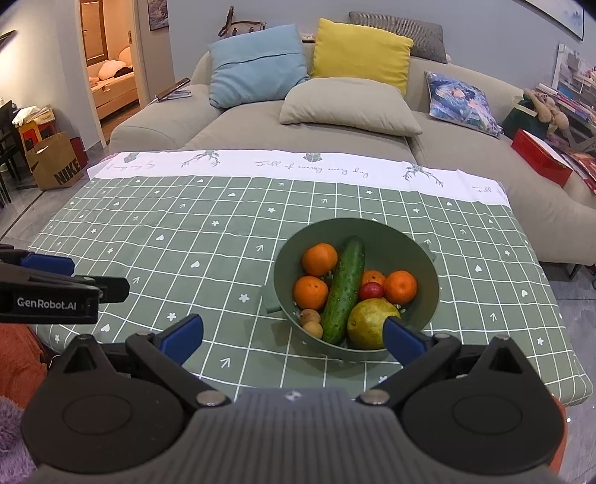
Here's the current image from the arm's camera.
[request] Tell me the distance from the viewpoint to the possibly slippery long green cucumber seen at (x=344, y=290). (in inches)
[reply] 13.1 in
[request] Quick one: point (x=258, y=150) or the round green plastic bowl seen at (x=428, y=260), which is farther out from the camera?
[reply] Point (x=258, y=150)
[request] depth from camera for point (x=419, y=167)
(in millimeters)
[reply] 663 mm
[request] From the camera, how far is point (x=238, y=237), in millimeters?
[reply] 464 mm
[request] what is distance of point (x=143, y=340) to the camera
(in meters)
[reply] 0.080 m
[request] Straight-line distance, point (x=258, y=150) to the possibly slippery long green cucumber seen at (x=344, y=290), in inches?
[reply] 20.7 in
